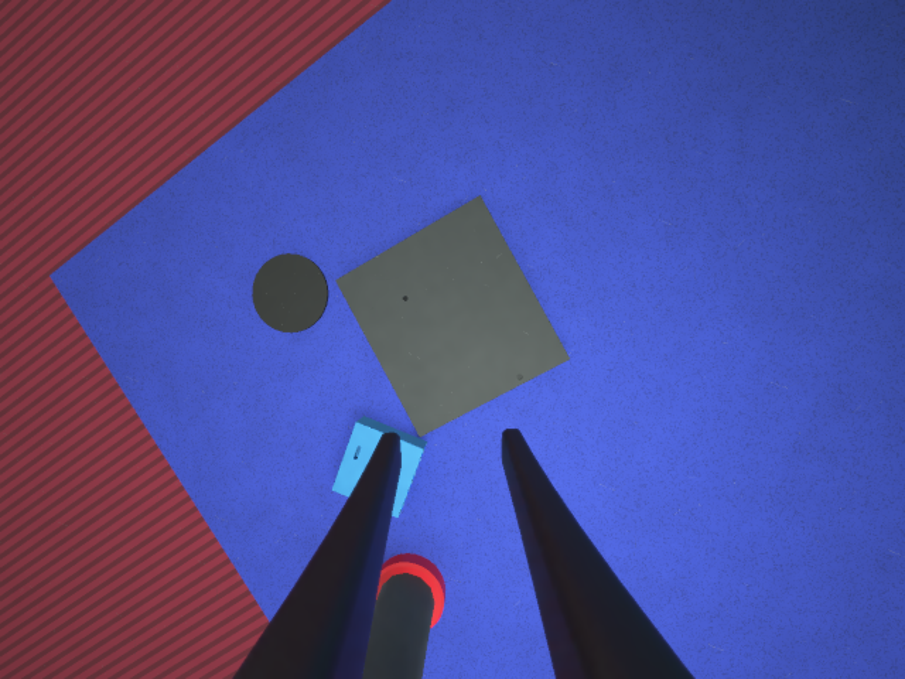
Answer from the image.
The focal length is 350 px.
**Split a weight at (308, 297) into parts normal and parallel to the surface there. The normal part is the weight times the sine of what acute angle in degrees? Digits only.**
90

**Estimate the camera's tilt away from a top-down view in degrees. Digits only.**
6

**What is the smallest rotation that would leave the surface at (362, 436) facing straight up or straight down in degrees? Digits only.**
0

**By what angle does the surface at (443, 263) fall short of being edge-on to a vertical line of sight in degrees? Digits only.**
90

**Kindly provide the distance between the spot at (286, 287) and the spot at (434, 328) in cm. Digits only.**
19.4

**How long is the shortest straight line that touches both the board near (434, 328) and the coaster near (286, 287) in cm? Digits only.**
1.4

